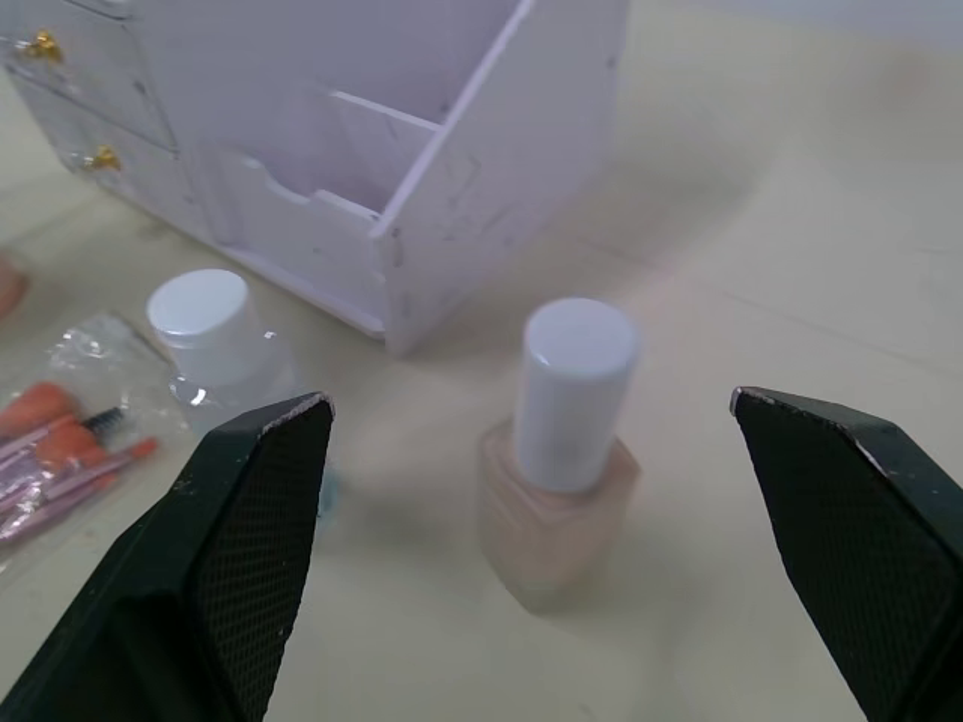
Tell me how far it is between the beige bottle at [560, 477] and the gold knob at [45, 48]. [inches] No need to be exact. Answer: 12 inches
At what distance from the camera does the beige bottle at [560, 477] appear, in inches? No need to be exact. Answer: About 6 inches.
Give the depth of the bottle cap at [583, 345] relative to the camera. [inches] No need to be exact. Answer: 5 inches, roughly.
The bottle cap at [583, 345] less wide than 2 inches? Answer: Yes
